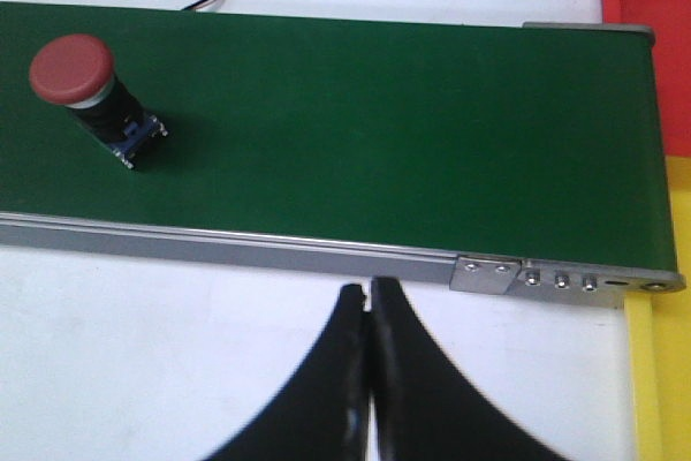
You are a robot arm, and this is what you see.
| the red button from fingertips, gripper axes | Left by 0.137 m, up by 0.023 m and forward by 0.160 m |
